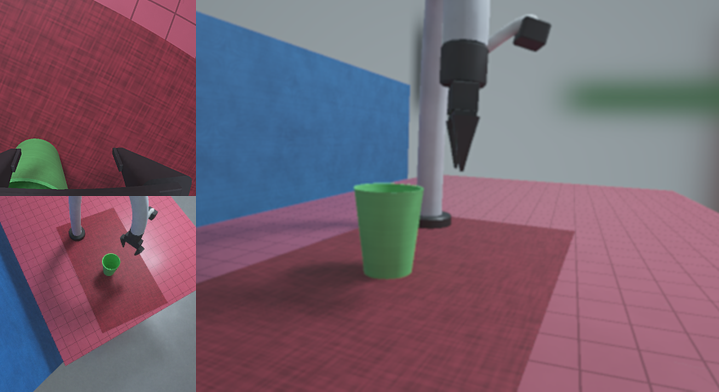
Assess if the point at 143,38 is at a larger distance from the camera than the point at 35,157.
yes
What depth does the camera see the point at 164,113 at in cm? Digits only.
30.3
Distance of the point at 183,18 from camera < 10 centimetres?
no
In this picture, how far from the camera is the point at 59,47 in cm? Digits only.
26.3
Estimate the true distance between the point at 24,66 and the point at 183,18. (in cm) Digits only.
19.7
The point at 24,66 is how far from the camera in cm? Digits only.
26.2
